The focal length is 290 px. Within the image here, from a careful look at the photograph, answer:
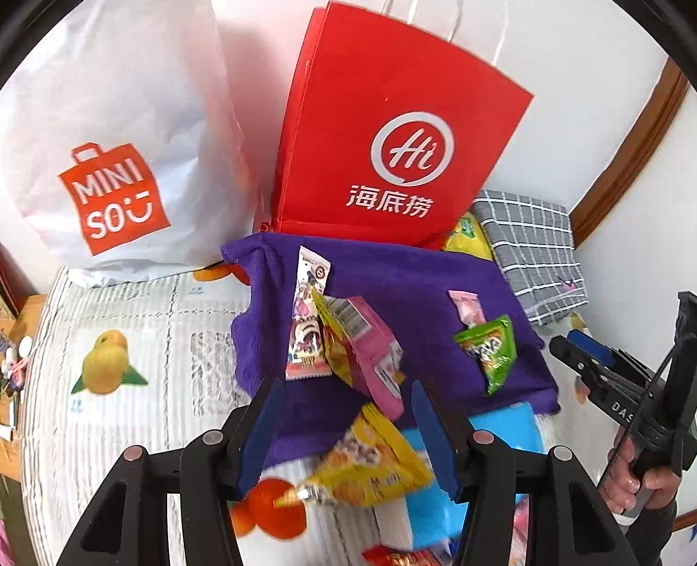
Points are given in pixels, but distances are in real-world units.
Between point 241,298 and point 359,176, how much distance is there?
164 mm

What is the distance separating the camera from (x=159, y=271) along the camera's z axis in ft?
0.81

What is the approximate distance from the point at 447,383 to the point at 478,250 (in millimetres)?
211

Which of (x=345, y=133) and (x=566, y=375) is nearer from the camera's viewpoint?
(x=345, y=133)

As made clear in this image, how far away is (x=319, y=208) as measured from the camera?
0.932 ft

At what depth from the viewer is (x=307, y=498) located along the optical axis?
124mm

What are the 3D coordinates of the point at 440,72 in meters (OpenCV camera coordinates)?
(0.077, -0.182, 0.185)

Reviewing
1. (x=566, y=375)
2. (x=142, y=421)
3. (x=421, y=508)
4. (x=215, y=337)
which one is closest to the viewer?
(x=421, y=508)

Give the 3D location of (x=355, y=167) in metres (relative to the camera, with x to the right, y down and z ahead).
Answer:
(0.006, -0.109, 0.253)

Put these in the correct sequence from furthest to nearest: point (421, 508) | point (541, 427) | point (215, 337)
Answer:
point (541, 427) > point (215, 337) > point (421, 508)

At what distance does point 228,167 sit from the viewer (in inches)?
8.37

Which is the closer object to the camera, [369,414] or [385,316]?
[369,414]

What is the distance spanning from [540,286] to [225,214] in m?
0.46

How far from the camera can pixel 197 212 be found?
0.21 meters

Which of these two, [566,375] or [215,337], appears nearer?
[215,337]

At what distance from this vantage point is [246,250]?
264 millimetres

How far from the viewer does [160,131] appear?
0.460 ft

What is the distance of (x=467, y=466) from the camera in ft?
0.20

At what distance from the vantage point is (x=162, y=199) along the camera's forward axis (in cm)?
18.3

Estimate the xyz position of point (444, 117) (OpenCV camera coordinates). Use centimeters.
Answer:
(8.7, -15.5, 22.1)

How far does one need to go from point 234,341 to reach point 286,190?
145mm

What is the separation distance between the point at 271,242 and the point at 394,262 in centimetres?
14.5

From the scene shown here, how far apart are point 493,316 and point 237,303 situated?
311 millimetres
